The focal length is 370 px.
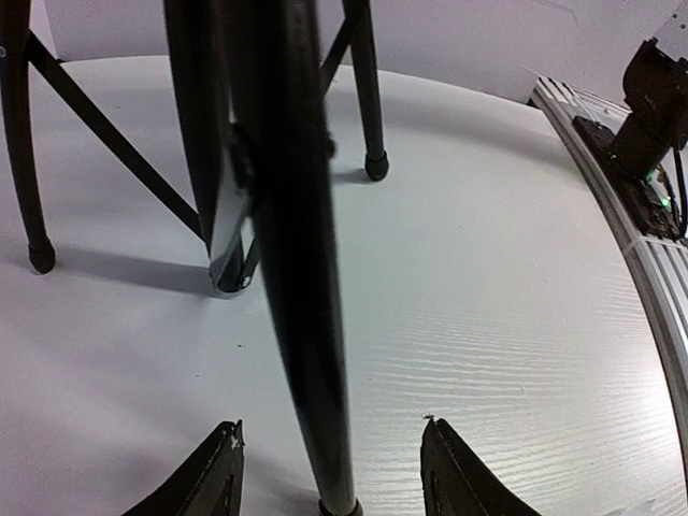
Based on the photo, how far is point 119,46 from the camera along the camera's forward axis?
0.421 meters

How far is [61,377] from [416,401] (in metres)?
0.197

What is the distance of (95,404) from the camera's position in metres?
0.154

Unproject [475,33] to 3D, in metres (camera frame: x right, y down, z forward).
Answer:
(0.185, -0.284, 0.395)

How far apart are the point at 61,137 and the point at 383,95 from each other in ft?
1.127

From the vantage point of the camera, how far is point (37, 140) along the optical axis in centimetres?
28.1

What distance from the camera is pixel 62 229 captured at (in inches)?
8.61

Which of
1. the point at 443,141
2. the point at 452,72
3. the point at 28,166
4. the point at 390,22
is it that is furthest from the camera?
the point at 452,72

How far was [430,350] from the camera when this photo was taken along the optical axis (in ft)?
0.649

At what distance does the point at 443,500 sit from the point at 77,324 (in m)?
0.209

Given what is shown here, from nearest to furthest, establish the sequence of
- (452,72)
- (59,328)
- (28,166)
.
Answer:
(28,166) < (59,328) < (452,72)

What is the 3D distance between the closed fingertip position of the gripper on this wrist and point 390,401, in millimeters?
93

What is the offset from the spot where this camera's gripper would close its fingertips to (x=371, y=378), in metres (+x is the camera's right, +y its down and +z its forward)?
(0.020, 0.014, 0.092)

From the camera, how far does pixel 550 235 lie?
0.881 feet

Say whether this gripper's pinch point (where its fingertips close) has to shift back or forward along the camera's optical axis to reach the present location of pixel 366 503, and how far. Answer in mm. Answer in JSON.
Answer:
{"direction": "forward", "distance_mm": 51}

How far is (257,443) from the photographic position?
0.516 feet

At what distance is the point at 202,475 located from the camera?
0.064m

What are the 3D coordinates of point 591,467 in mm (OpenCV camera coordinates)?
(155, 129, 155)

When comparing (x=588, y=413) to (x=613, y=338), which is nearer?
(x=588, y=413)

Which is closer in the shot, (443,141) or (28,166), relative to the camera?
(28,166)

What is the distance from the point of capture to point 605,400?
0.182 metres

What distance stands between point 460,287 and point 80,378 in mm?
236

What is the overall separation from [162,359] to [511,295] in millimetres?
219

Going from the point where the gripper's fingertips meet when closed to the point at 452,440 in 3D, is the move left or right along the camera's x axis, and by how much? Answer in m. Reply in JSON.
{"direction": "right", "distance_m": 0.029}

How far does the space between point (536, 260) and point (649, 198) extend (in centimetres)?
20.3

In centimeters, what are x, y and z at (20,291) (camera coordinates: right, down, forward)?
(-21.1, 2.7, 18.4)

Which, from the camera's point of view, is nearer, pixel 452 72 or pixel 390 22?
pixel 390 22
